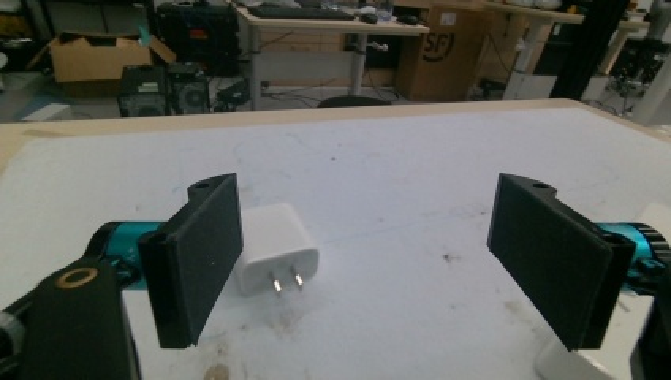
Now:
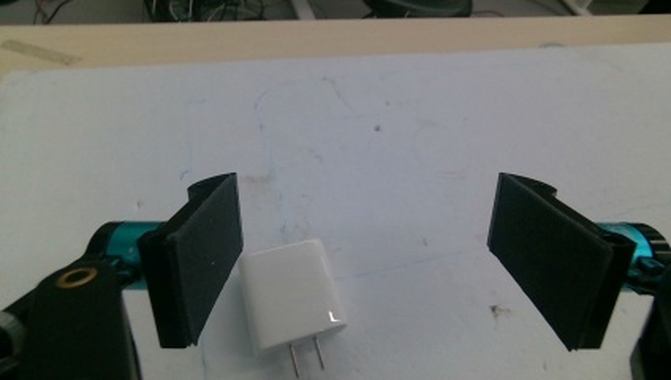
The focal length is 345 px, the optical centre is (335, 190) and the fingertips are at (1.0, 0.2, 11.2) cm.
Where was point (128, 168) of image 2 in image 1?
[129, 188]
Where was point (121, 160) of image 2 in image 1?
[122, 184]
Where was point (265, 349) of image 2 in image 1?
[248, 268]
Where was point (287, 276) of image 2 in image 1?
[265, 224]
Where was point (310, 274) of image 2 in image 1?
[285, 222]
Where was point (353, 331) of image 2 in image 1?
[326, 276]
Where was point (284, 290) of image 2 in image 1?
[264, 231]
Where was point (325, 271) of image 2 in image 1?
[296, 222]
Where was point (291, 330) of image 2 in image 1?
[272, 252]
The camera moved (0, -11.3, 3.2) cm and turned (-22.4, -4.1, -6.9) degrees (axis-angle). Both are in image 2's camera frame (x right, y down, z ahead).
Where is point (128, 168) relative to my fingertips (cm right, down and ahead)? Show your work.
Match in image 1: (129, 188)
Lens distortion: small
Corrected for the turn = (129, 188) rotated by (22.4, 4.1, 6.9) degrees = (154, 23)
Disparity in y = 23 - 168 = -145 px
Pixels from centre = 23 - 190 = -167 px
Depth = (focal length · move down - pixels from centre · move ahead) / disparity = (345 · (-11.3) - (-167) · 3.2) / (-145) = (-3898.5 - (-534.4)) / (-145) = -3364.1 / (-145) = 23.2 cm
Right of the camera = (x - centre x) · depth / focal length = (128 - 335) · 23.2 / 345 = -13.9 cm
Down from the camera = (y - centre y) · depth / focal length = (168 - 190) · 23.2 / 345 = -1.5 cm
From the fingertips = (right, down, depth) - fingertips = (-13.9, -1.5, 23.2) - (1.0, 0.2, 11.2) = (-14.9, -1.7, 12.0) cm
If I closed now, would that point be between the fingertips? no
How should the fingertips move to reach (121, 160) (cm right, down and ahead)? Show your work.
Match in image 1: (122, 184)
Lens distortion: small
Corrected for the turn = (122, 184) rotated by (22.4, 4.1, 6.9) degrees = (146, 17)
Disparity in y = 17 - 160 = -143 px
Pixels from centre = 17 - 190 = -173 px
Depth = (focal length · move down - pixels from centre · move ahead) / disparity = (345 · (-11.3) - (-173) · 3.2) / (-143) = (-3898.5 - (-553.6)) / (-143) = -3344.9 / (-143) = 23.4 cm
Right of the camera ≈ -14.7 cm
Down from the camera ≈ -2.0 cm
From the fingertips = (right, down, depth) - fingertips = (-14.7, -2.0, 23.4) - (1.0, 0.2, 11.2) = (-15.7, -2.2, 12.2) cm
If I closed now, would that point be between the fingertips? no
